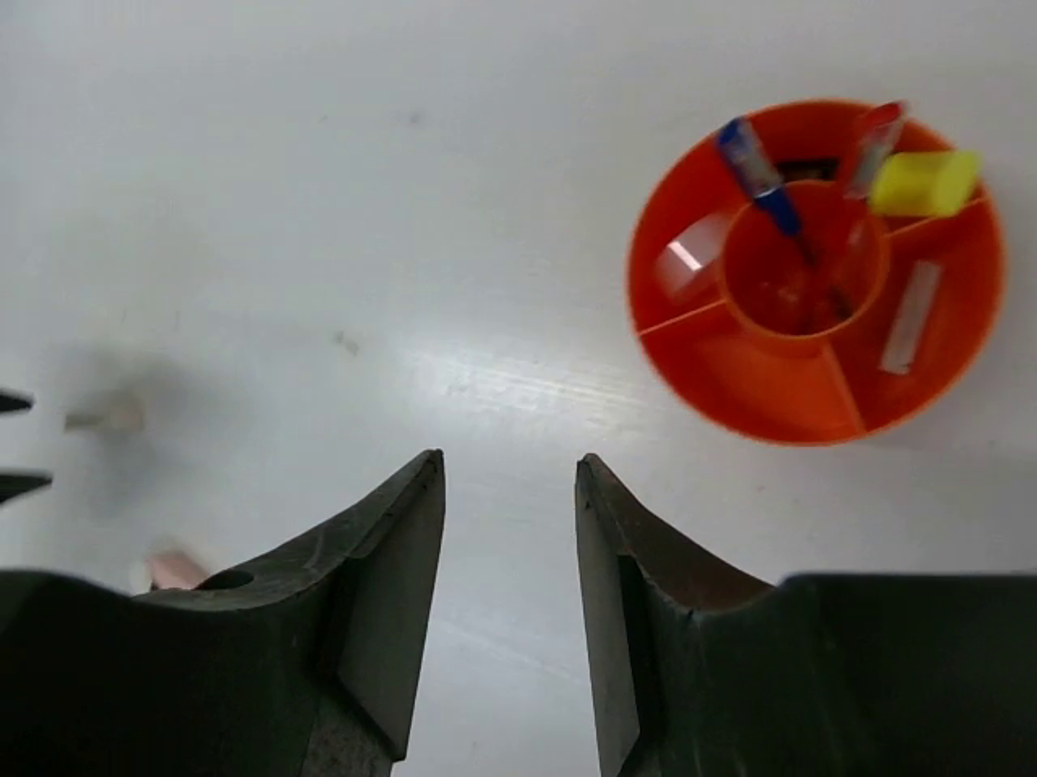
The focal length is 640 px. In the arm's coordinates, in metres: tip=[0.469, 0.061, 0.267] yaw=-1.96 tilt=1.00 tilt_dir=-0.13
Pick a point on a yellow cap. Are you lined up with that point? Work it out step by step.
Yellow cap: pixel (934, 182)
Spot straight below the gripper: (675, 446)
Error right in the picture ≈ 0.118 m
Error up in the picture ≈ 0.106 m
Picture right, in the arm's axes = (cos(yaw), sin(yaw)) = (cos(-1.96), sin(-1.96)) = (-0.379, -0.925)
Picture up, in the arm's axes = (-sin(yaw), cos(yaw)) = (0.925, -0.379)
Move = error right × picture right + error up × picture up = 0.118 × (-0.379, -0.925) + 0.106 × (0.925, -0.379) = (0.053, -0.149) m
New position = tip + move = (0.469, 0.061) + (0.053, -0.149) = (0.522, -0.088) m
Length of the move = √(0.053² + (-0.149)²) = 0.158 m
Lined up (within 0.02 m)? 0.158 ≥ 0.02, so no
